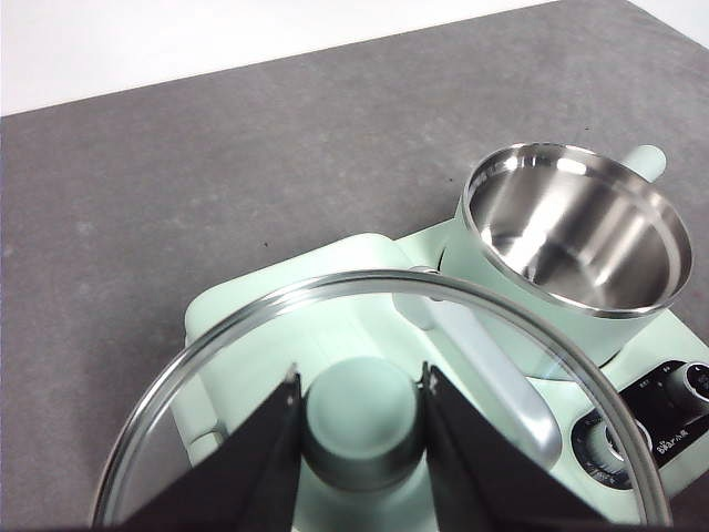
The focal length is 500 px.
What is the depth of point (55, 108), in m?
0.567
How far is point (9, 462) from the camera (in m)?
0.340
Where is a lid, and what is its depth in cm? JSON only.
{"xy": [356, 396], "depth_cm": 11.4}
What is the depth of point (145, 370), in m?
0.391
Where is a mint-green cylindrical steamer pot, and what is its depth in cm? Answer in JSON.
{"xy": [567, 229], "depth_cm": 41.8}
